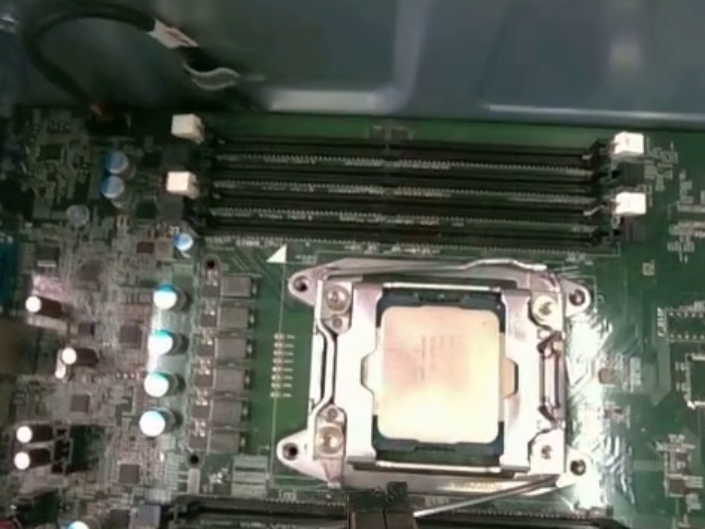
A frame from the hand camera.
> If you stretched a string from the spot at (610, 145) straight to the spot at (48, 209), how long would it be?
roughly 19.6 centimetres
> Give the depth of the spot at (658, 404) relative to the camera.
roughly 19.5 centimetres
> Estimate depth: the spot at (12, 483).
roughly 19.0 centimetres
> What's the distance to the spot at (681, 227) from the camera position?
roughly 20.7 centimetres
> How far is the spot at (48, 209) from me, looking through this camera?
roughly 21.0 centimetres
> Determine whether the spot at (327, 106) is located at a distance greater than 10 centimetres from the camera.
yes
> Say the depth of the spot at (610, 145).
roughly 19.8 centimetres
